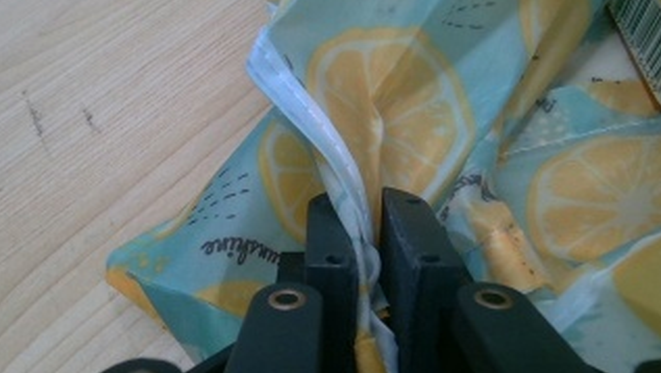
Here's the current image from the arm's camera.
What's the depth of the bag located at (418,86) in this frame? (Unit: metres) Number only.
0.109
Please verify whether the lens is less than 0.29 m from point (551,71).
Yes
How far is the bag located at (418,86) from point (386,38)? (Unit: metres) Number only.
0.014
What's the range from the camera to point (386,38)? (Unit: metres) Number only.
0.104
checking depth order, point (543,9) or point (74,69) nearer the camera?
point (543,9)
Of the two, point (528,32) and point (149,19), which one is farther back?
point (149,19)
